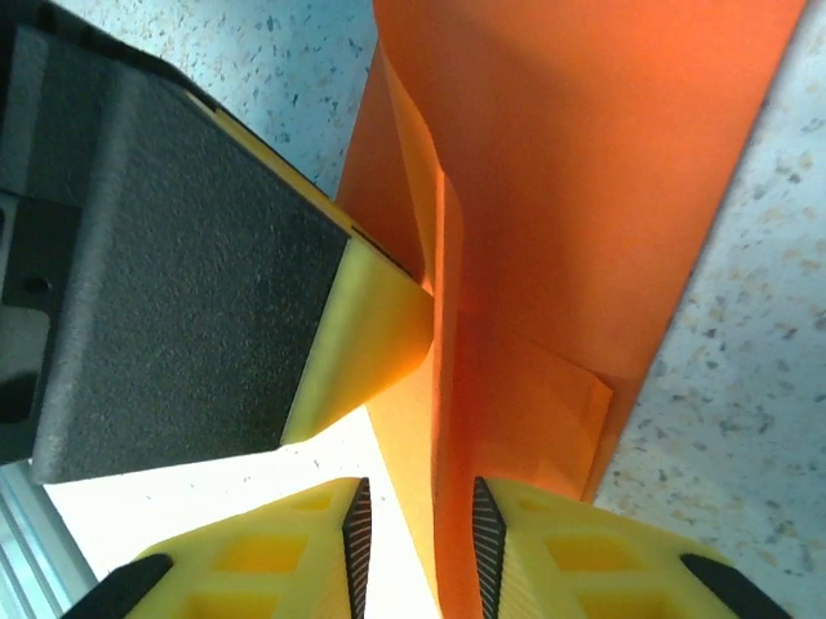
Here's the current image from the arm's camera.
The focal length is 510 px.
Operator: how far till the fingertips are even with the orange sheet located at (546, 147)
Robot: 47 millimeters
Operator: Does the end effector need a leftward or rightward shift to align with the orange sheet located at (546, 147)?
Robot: right
